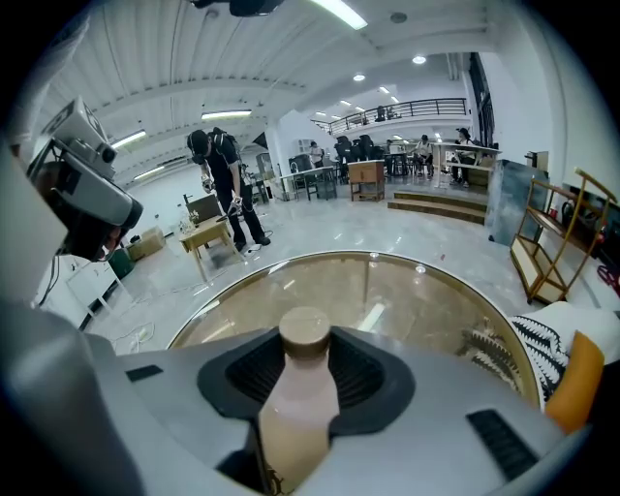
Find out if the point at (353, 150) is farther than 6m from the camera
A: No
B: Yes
A: No
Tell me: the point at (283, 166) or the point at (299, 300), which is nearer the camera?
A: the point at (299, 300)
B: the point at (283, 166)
A: the point at (299, 300)
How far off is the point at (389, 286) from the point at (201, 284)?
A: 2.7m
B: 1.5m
B: 1.5m
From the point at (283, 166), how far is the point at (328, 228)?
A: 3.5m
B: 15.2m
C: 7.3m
A: 3.5m
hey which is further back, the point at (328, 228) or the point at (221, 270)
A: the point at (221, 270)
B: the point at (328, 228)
B: the point at (328, 228)
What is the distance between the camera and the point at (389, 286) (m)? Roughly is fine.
0.3m
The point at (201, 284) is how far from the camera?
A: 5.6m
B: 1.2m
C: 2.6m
B: 1.2m
